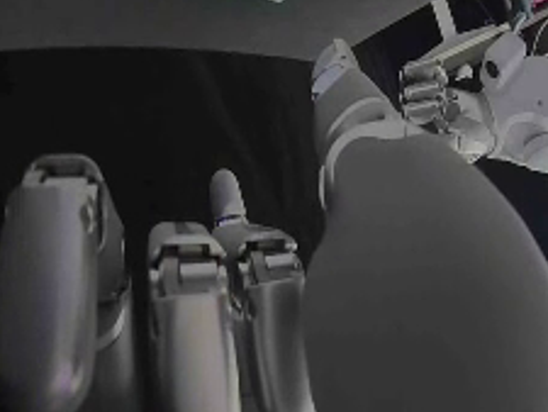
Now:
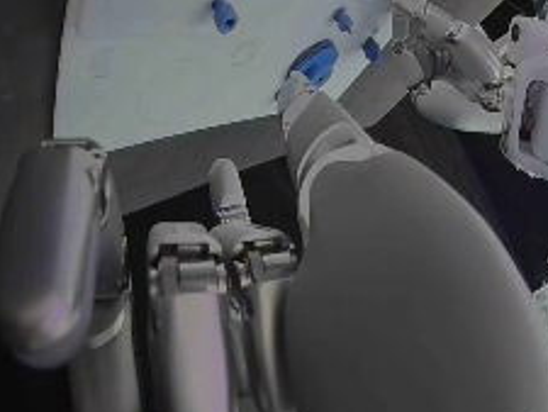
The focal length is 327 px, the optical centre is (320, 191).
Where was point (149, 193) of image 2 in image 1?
[52, 27]
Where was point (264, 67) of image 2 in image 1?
out of view
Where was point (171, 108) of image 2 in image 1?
out of view
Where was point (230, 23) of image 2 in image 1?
out of view
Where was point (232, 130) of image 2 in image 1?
out of view
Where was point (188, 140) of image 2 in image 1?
out of view
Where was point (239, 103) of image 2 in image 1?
out of view
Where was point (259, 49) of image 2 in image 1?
out of view
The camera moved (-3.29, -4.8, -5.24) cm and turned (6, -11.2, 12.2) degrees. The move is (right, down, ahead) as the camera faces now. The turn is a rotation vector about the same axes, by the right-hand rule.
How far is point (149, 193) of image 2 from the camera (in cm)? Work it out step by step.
Same point in image 1: (52, 27)
Lens distortion: too large to triangulate
Estimated depth: about 34.3 cm
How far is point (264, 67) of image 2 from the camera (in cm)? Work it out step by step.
Same point in image 1: out of view, so can't triangulate
Estimated depth: about 28.9 cm
